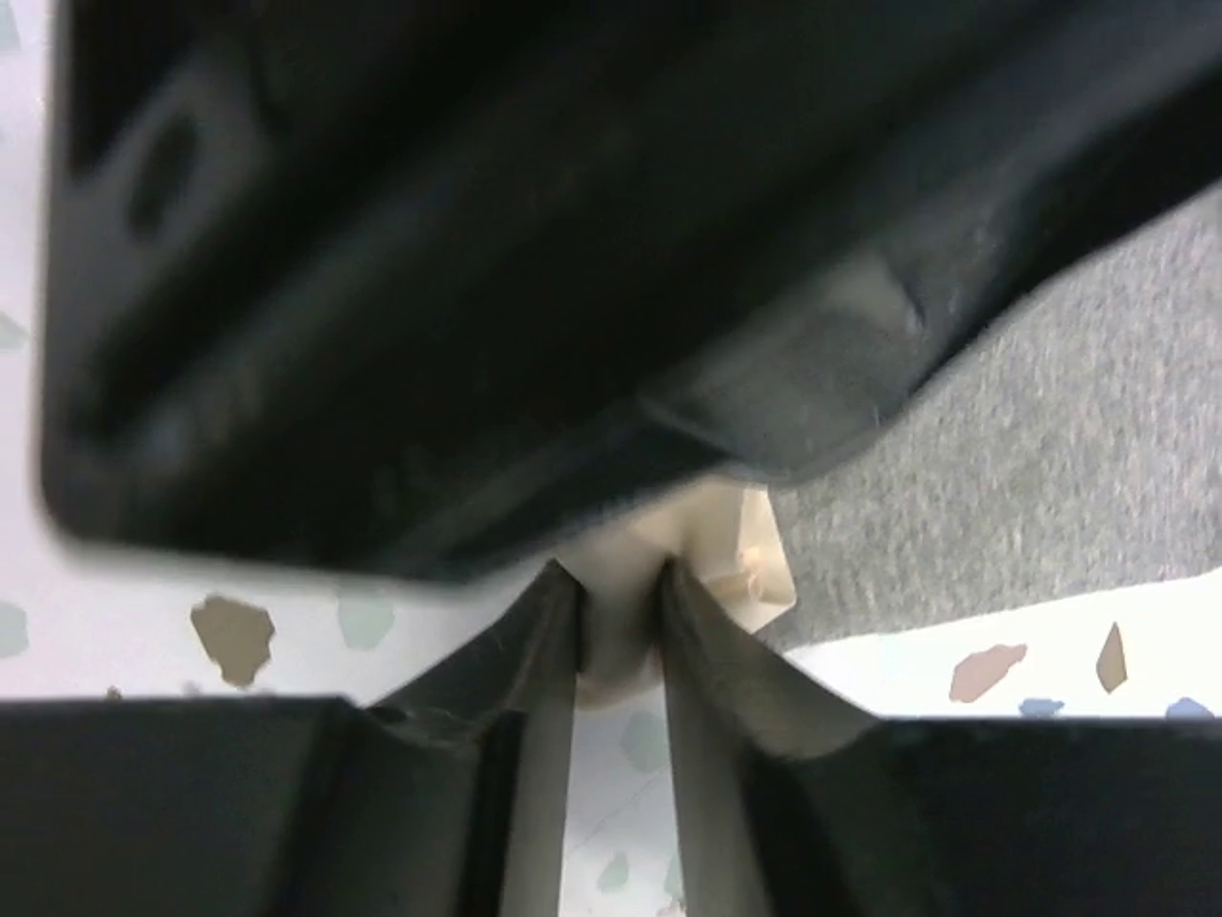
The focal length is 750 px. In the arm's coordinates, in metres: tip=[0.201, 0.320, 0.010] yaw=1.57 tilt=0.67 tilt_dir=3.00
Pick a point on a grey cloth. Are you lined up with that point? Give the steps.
Grey cloth: pixel (1054, 469)
Going straight down, the gripper lands at: (619, 560)
Error right in the image ≈ 0.095 m
Error up in the image ≈ 0.016 m
Image right, in the arm's axes = (cos(yaw), sin(yaw)) = (cos(1.57), sin(1.57)) = (0.001, 1.000)
Image up, in the arm's axes = (-sin(yaw), cos(yaw)) = (-1.000, 0.001)
Move = error right × image right + error up × image up = 0.095 × (0.001, 1.000) + 0.016 × (-1.000, 0.001) = (-0.016, 0.095) m
New position = tip + move = (0.201, 0.320) + (-0.016, 0.095) = (0.185, 0.415) m
Length of the move = √((-0.016)² + 0.095²) = 0.096 m
Lined up (within 0.02 m)? 0.096 ≥ 0.02, so no
